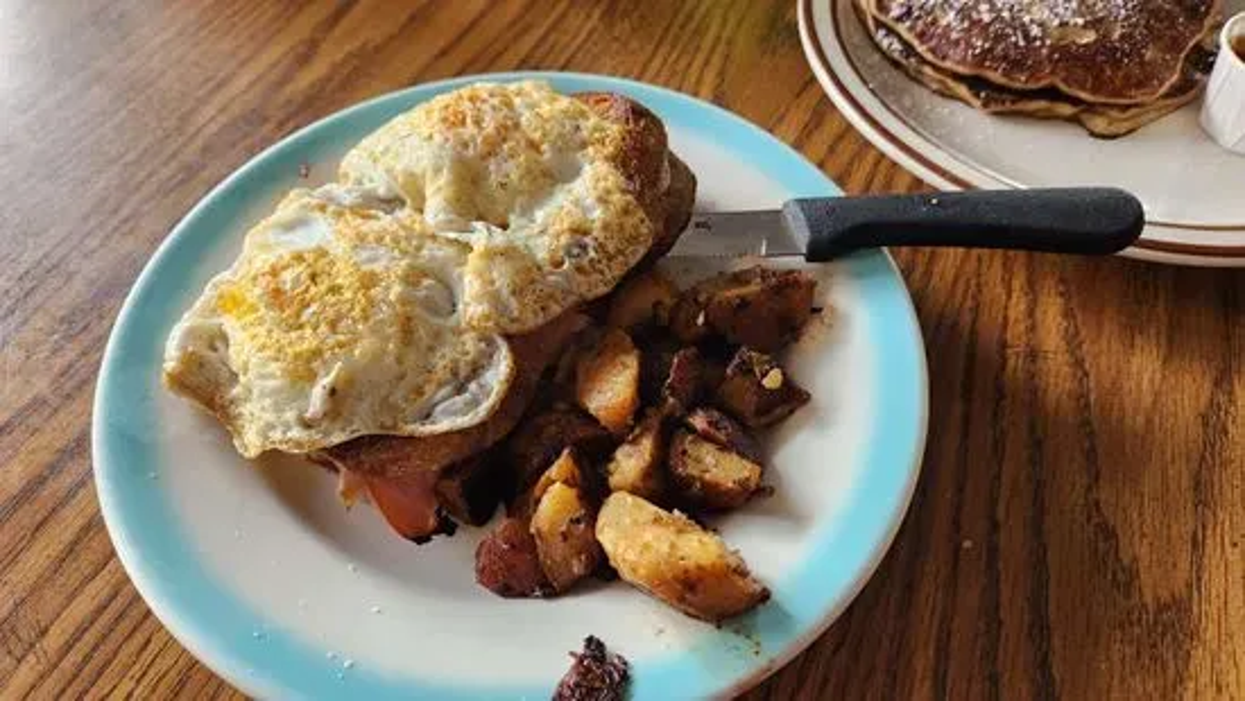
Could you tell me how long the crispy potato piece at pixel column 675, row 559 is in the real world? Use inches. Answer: 1.8
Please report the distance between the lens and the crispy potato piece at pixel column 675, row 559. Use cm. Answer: 43.0
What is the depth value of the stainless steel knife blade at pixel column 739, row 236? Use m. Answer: 0.518
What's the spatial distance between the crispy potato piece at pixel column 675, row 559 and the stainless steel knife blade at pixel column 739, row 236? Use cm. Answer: 12.5
